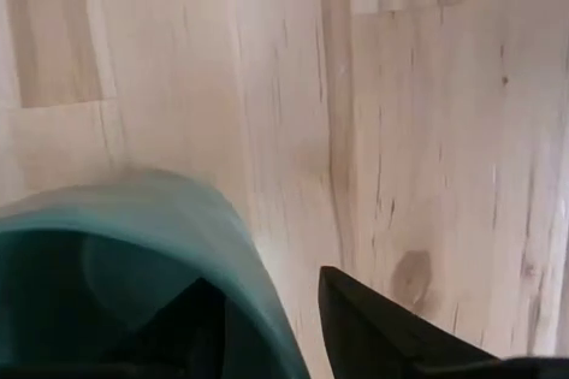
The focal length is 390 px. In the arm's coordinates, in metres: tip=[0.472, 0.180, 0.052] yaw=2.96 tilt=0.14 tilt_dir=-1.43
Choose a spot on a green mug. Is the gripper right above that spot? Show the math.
Green mug: at (88, 300)
Going straight down, the gripper lands at: (277, 285)
Error right in the picture ≈ -0.075 m
Error up in the picture ≈ -0.026 m
Picture right, in the arm's axes = (cos(yaw), sin(yaw)) = (cos(2.96), sin(2.96)) = (-0.984, 0.181)
Picture up, in the arm's axes = (-sin(yaw), cos(yaw)) = (-0.181, -0.984)
Move = error right × picture right + error up × picture up = -0.075 × (-0.984, 0.181) + (-0.026) × (-0.181, -0.984) = (0.079, 0.012) m
Target = tip + move = (0.472, 0.180) + (0.079, 0.012) = (0.551, 0.192) m
Length of the move = √(0.079² + 0.012²) = 0.080 m
Lined up (within 0.02 m)? 0.080 ≥ 0.02, so no
